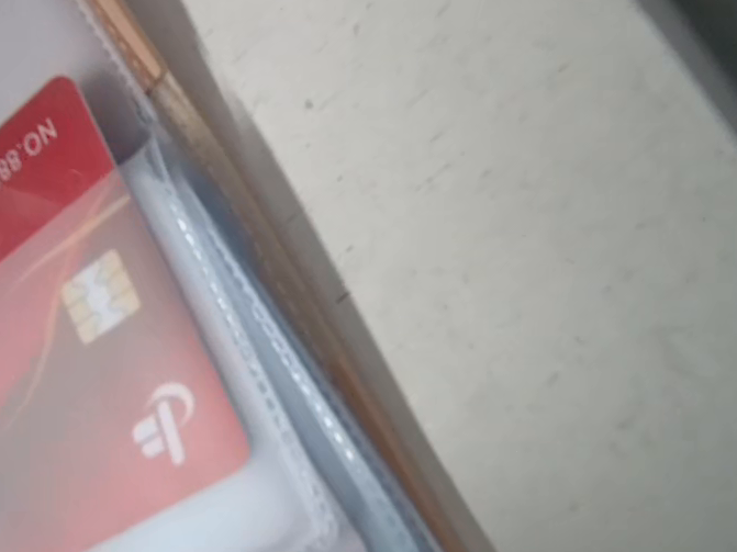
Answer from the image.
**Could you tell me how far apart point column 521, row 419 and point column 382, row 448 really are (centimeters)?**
My estimate is 1.7cm.

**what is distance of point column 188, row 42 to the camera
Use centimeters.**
About 10.2cm.

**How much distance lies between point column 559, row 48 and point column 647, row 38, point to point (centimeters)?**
Just about 0.8cm.

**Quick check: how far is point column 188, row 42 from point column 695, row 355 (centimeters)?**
About 7.1cm, straight-line.

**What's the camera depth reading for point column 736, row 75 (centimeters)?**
I'd say 8.5cm.

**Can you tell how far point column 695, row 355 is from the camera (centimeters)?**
Looks like 9.0cm.

